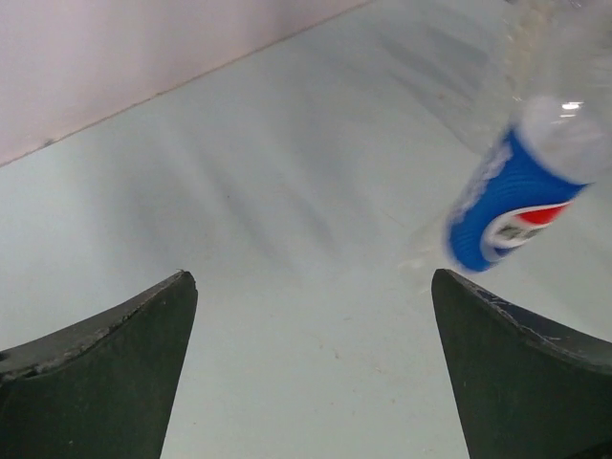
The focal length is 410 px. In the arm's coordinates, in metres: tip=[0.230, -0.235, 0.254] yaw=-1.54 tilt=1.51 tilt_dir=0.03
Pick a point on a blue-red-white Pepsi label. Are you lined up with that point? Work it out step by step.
Blue-red-white Pepsi label: pixel (514, 198)
Going straight down, the gripper lands at: (337, 420)
Gap right in the image ≈ 0.098 m
Gap up in the image ≈ 0.056 m
Image right, in the arm's axes = (cos(yaw), sin(yaw)) = (cos(-1.54), sin(-1.54)) = (0.031, -1.000)
Image up, in the arm's axes = (-sin(yaw), cos(yaw)) = (1.000, 0.031)
Move = gap right × image right + gap up × image up = 0.098 × (0.031, -1.000) + 0.056 × (1.000, 0.031) = (0.059, -0.096) m
New position = tip + move = (0.230, -0.235) + (0.059, -0.096) = (0.289, -0.331) m
Length of the move = √(0.059² + (-0.096)²) = 0.113 m
Lined up (within 0.02 m)? 0.113 ≥ 0.02, so no
